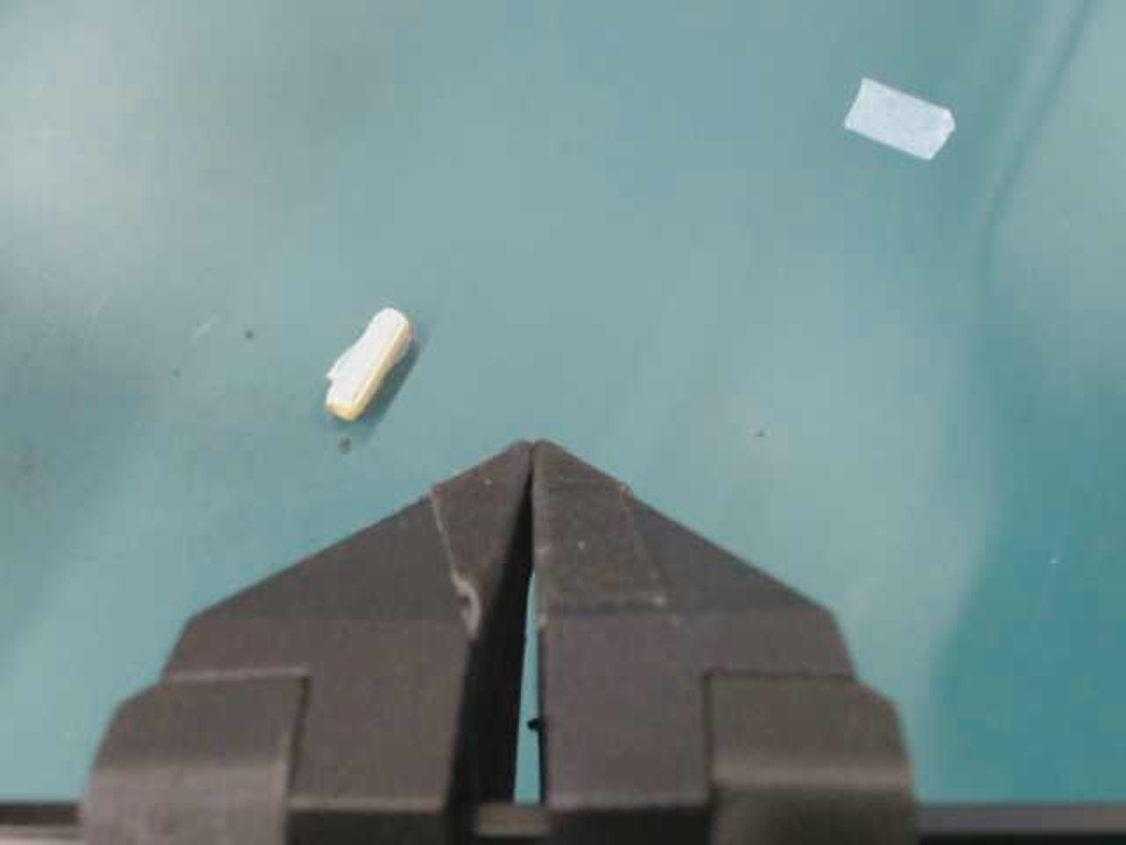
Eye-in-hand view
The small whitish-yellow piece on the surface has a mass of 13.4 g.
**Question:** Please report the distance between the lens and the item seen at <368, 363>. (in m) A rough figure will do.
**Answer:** 0.22

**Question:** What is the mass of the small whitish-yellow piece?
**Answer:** 13.4 g

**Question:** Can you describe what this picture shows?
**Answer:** A dark two-fingered gripper with its tips together points over a teal surface, where a small whitish-yellow piece lies to the left and a flat pale rectangular piece lies at the upper right.

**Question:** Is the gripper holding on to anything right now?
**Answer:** No, its jaws are closed together with nothing visible between the tips.

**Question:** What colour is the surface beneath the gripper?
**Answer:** Teal green

